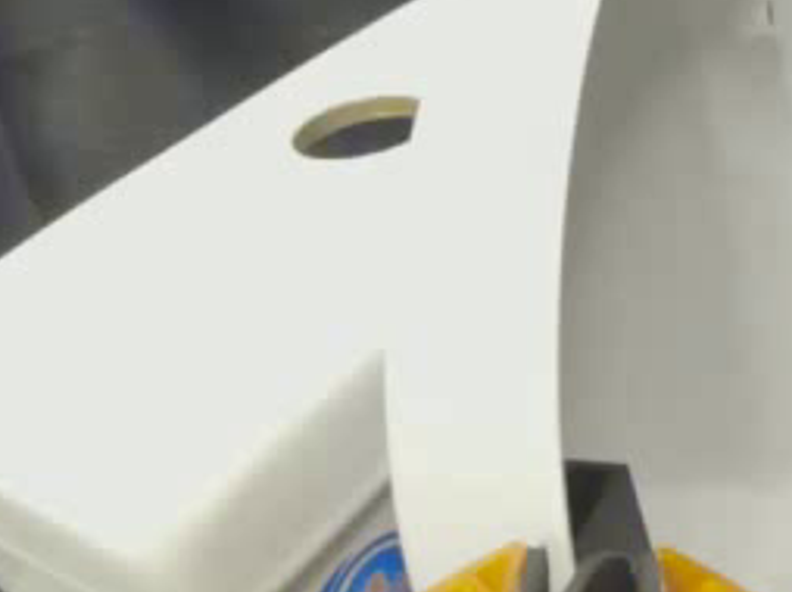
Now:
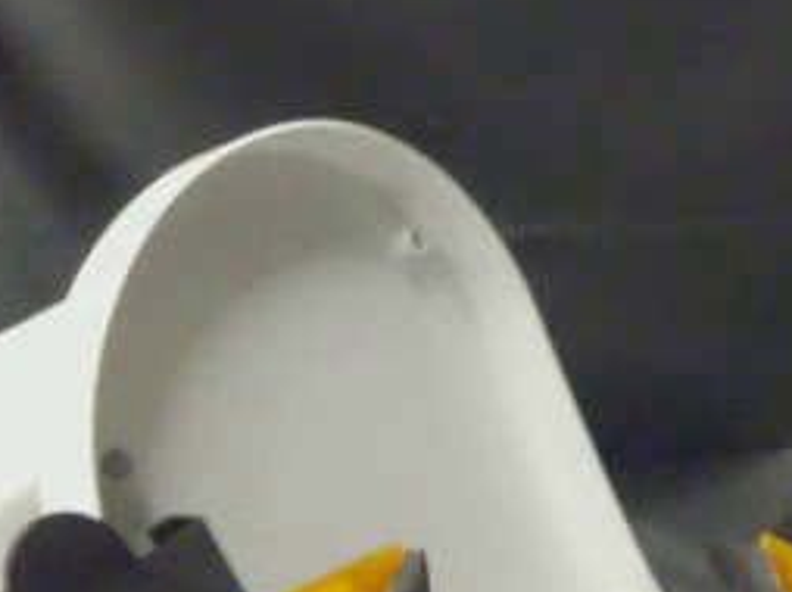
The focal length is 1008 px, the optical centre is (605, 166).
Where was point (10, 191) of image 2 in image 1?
out of view
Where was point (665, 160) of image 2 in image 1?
out of view
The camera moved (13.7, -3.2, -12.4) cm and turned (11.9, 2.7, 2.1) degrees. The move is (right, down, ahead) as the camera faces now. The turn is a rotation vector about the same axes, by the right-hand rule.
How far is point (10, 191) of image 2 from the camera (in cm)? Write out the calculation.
In image 1: out of view, so can't triangulate
Depth by eye ≈ 120.7 cm
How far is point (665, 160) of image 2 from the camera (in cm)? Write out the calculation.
In image 1: out of view, so can't triangulate
Depth by eye ≈ 105.8 cm
